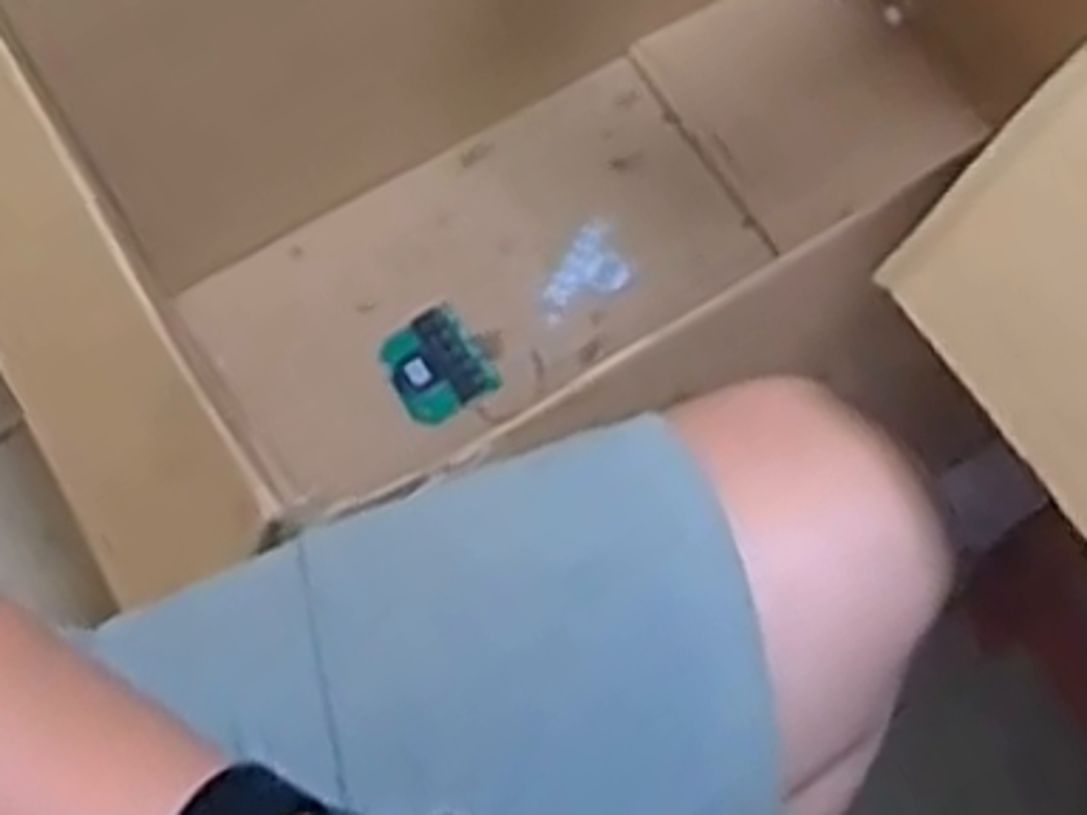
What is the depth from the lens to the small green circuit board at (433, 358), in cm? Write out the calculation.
Edges: (413, 316), (468, 411)
Real size across the view ≈ 8.2 cm
Size in the image = √((468 - 413)² + (411 - 316)²) = 110 px
Focal length ≈ 1760 px
Distance = focal length × real size / size in the image = 1760 × 8.2 / 110 = 131.2 cm
